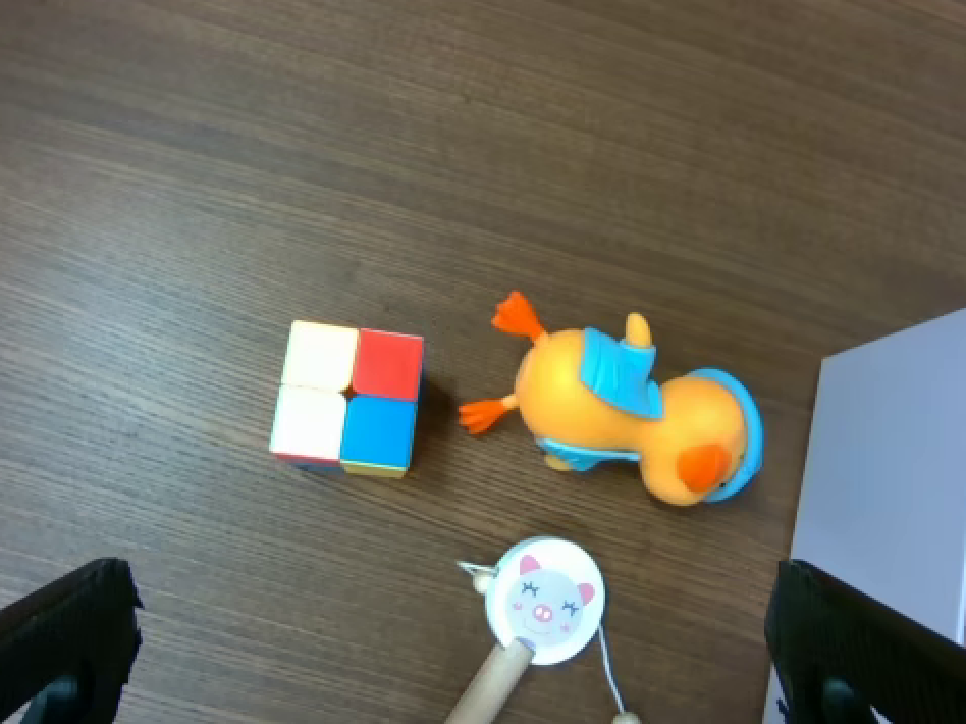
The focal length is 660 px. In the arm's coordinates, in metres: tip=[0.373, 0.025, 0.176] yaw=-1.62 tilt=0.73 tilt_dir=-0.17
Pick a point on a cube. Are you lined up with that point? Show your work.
Cube: at (380, 417)
Spot straight below the gripper: (403, 557)
Gap right in the picture: about -0.011 m
Gap up in the picture: about 0.049 m
Picture right, in the arm's axes = (cos(yaw), sin(yaw)) = (cos(-1.62), sin(-1.62)) = (-0.049, -0.999)
Picture up, in the arm's axes = (-sin(yaw), cos(yaw)) = (0.999, -0.049)
Move = gap right * picture right + gap up * picture up = -0.011 * (-0.049, -0.999) + 0.049 * (0.999, -0.049) = (0.049, 0.009) m
New position = tip + move = (0.373, 0.025) + (0.049, 0.009) = (0.422, 0.034) m
Distance to move = sqrt(0.049^2 + 0.009^2) = 0.050 m
Lined up (within 0.02 m)? 0.050 >= 0.02, so no
